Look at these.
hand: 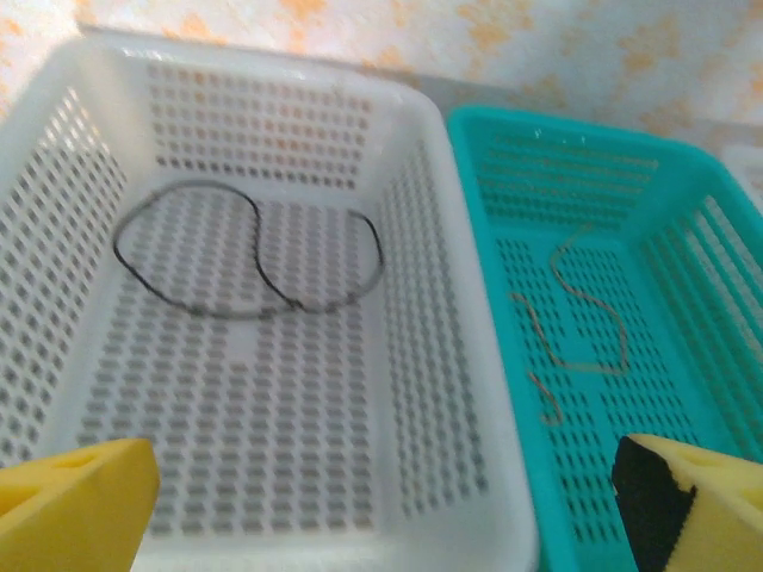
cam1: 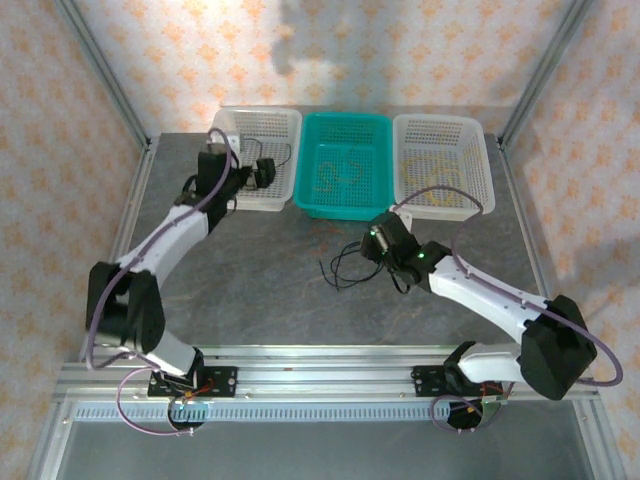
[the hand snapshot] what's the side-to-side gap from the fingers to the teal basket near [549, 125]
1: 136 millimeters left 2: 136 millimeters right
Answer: 2: 136 millimeters right
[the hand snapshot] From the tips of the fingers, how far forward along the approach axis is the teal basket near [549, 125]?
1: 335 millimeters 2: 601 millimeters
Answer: 1: 335 millimeters
